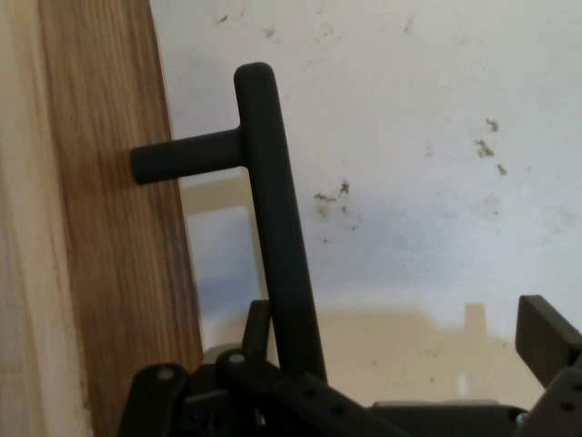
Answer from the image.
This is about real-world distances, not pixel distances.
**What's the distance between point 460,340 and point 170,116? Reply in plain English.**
Roughly 170 millimeters.

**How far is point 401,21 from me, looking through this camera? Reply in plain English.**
The camera is 261 millimeters from point 401,21.

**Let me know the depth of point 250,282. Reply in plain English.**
I'd say 258 millimeters.

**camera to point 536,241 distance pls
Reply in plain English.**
About 241 millimeters.

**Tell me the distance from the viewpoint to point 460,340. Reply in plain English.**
Roughly 241 millimeters.

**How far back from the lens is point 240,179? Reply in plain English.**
It's roughly 264 millimeters from the lens.

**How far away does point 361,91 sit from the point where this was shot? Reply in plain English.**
260 millimeters from the camera.

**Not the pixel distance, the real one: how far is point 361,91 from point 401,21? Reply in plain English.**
Best guess: 38 millimeters.

